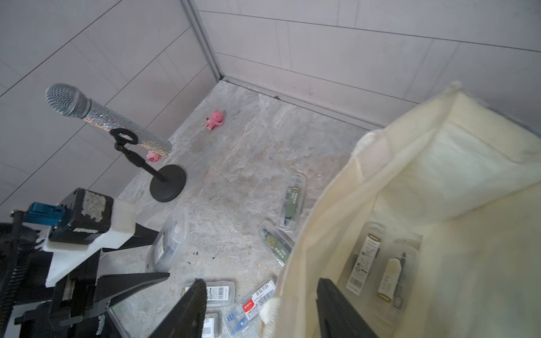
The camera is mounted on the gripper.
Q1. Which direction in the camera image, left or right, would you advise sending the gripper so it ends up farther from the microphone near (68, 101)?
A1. Right.

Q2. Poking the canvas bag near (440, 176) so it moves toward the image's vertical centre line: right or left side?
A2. Right.

